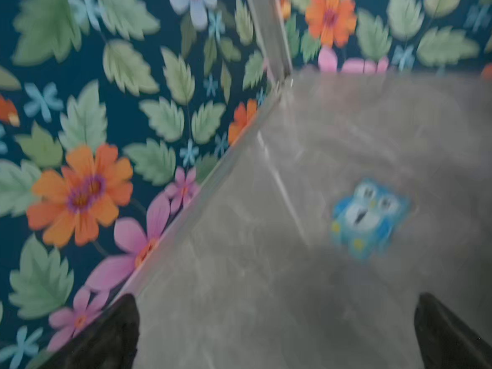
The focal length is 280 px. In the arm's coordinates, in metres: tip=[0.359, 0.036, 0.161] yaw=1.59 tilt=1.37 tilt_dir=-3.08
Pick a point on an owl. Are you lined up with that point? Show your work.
Owl: at (368, 216)
Spot straight below the gripper: below the picture
Offset right in the picture ~ 0.063 m
Offset up in the picture ~ 0.140 m
Picture right, in the arm's axes = (cos(yaw), sin(yaw)) = (cos(1.59), sin(1.59)) = (-0.019, 1.000)
Picture up, in the arm's axes = (-sin(yaw), cos(yaw)) = (-1.000, -0.019)
Move = offset right * picture right + offset up * picture up = 0.063 * (-0.019, 1.000) + 0.140 * (-1.000, -0.019) = (-0.141, 0.060) m
Target = tip + move = (0.359, 0.036) + (-0.141, 0.060) = (0.218, 0.096) m
Distance to move = sqrt((-0.141)**2 + 0.060**2) = 0.153 m
Lined up (within 0.02 m)? 0.153 >= 0.02, so no
